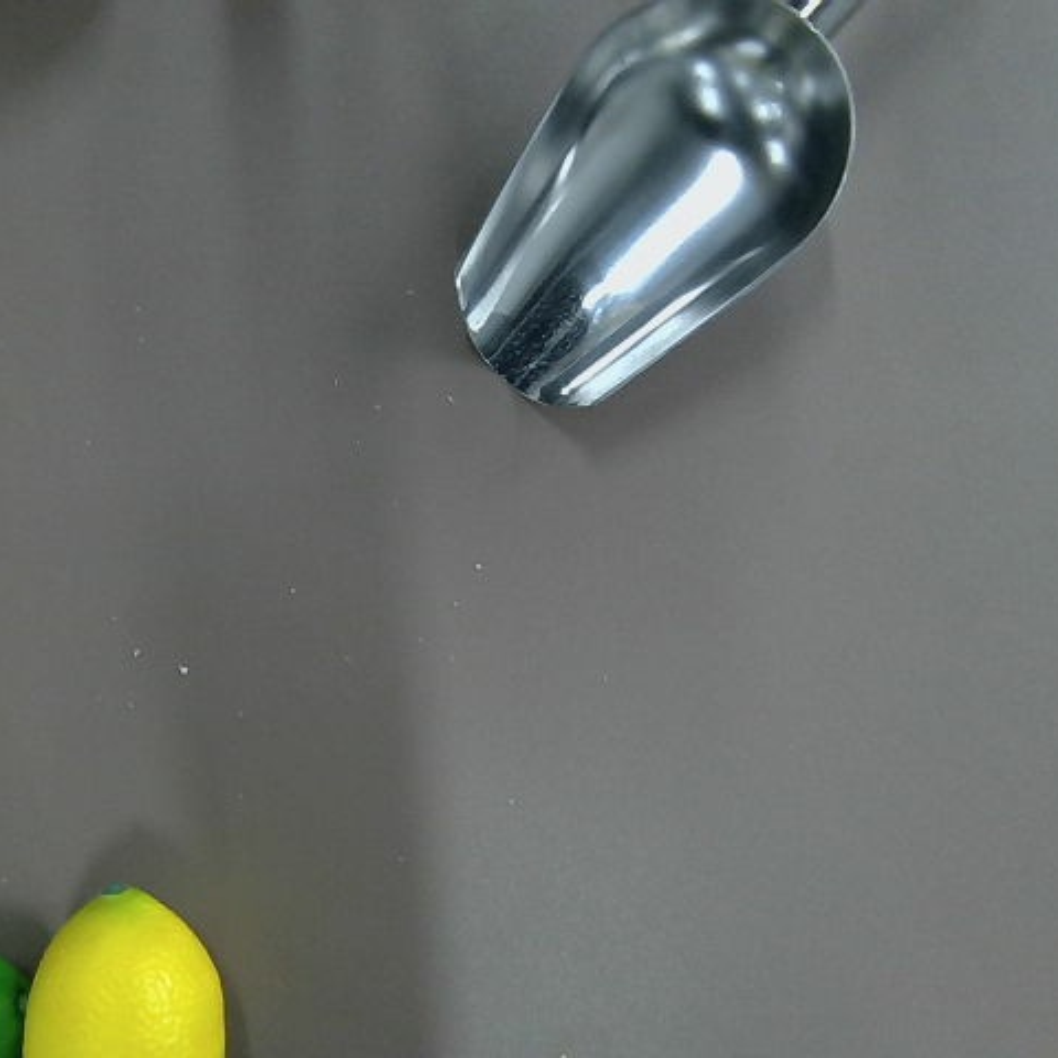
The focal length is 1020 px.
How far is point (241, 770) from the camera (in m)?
0.38
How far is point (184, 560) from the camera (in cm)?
38.8
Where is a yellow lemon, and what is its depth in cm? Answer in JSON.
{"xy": [124, 979], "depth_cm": 33.4}
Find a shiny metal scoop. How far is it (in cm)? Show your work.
Position in the image: (664, 188)
Edge pixels: (554, 102), (781, 262)
Apparent span = √((781 − 554)² + (262 − 102)²) = 278 px
Actual span ≈ 9.4 cm
Depth = focal length × actual span ÷ apparent span = 1020 × 9.4 ÷ 278 = 34.5 cm
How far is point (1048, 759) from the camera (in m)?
0.36
